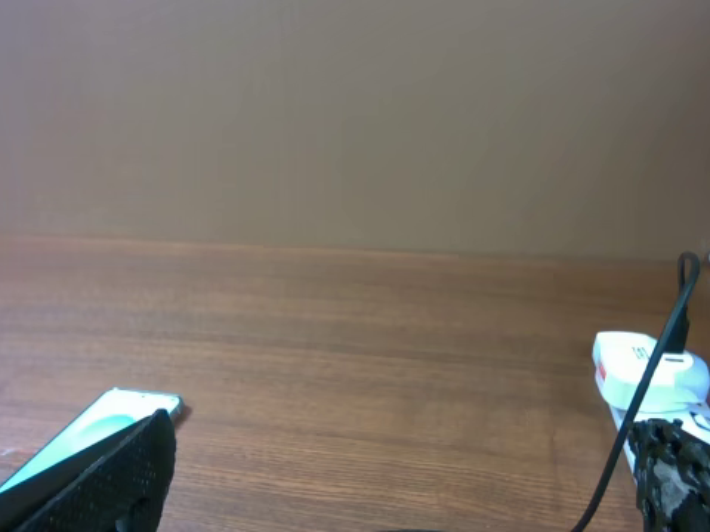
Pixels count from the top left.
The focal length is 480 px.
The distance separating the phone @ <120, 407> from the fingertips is 35 centimetres.
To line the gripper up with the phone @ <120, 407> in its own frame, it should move 22 centimetres left and 18 centimetres down.
